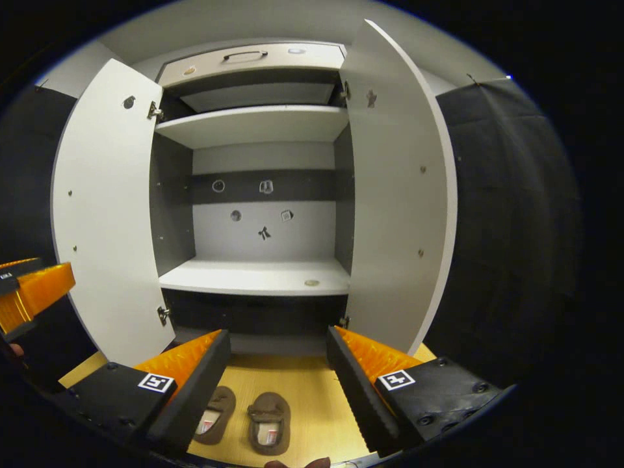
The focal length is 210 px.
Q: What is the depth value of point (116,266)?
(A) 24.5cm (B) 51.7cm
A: A
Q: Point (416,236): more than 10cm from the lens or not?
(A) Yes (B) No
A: A
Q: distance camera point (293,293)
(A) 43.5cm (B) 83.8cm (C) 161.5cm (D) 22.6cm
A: A
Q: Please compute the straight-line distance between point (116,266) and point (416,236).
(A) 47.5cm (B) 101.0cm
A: A
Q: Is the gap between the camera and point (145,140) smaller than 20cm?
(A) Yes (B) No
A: B
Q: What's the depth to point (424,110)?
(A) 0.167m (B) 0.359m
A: A
